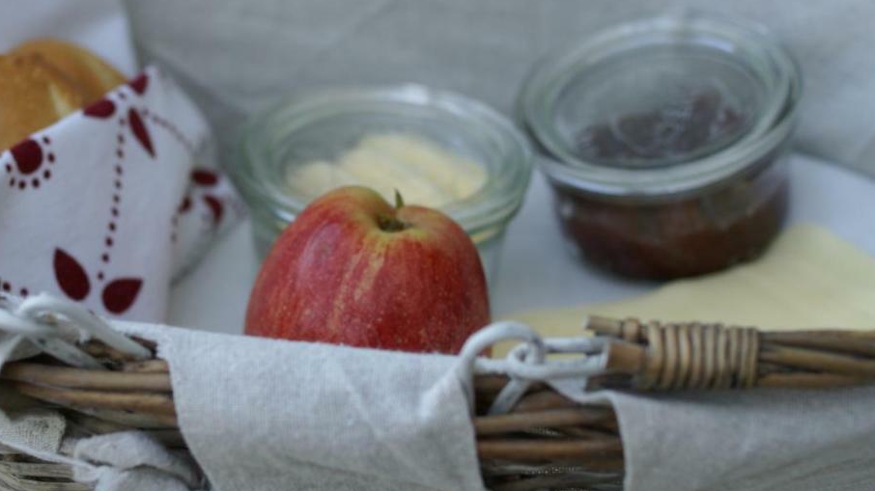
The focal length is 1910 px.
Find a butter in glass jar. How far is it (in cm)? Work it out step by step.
Position in the image: (382, 158)
Endpoints: (227, 149), (530, 166)
Span in the image = √((530 - 227)² + (166 - 149)²) = 303 px
True span ≈ 11.6 cm
Depth = focal length × true span / span in the image = 1910 × 11.6 / 303 = 73.1 cm
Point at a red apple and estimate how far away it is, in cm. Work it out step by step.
Position in the image: (371, 277)
Endpoints: (260, 274), (485, 279)
Span in the image = √((485 - 260)² + (279 - 274)²) = 225 px
True span ≈ 6.9 cm
Depth = focal length × true span / span in the image = 1910 × 6.9 / 225 = 58.6 cm
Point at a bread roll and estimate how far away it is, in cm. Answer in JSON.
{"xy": [14, 102], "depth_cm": 68.1}
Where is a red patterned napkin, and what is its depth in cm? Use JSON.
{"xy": [92, 204], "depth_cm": 66.8}
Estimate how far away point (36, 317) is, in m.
0.512
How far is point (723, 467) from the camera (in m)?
0.500
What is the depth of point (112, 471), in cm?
52.1
